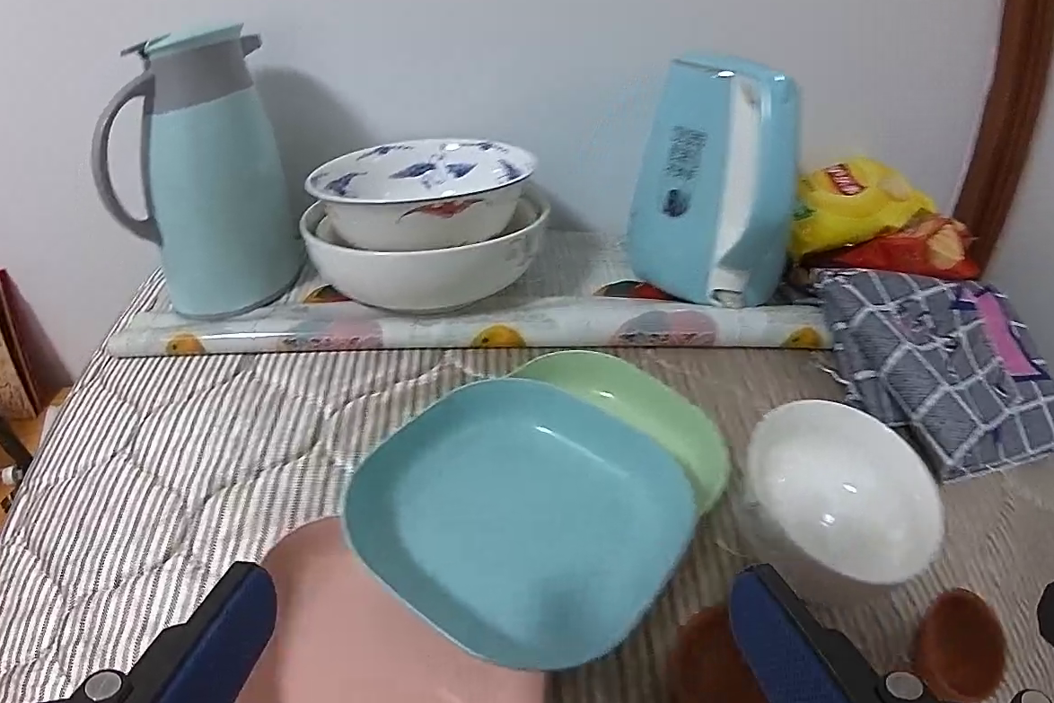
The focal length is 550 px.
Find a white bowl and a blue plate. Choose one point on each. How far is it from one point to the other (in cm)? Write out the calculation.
White bowl: at (389, 279), depth ≈ 35.9 cm
Blue plate: at (523, 518), depth ≈ 26.5 cm
Offset across the image ≈ 16.5 cm
Depth offset = 35.9 - 26.5 = 9.4 cm
Straight-line distance = √(offset across the image² + depth offset²) = √(16.5² + 9.4²) = 19.0 cm
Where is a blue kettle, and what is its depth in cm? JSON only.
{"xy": [215, 190], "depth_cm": 36.0}
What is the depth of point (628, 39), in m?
0.414
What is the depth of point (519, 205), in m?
0.430
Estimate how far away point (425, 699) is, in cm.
22.3
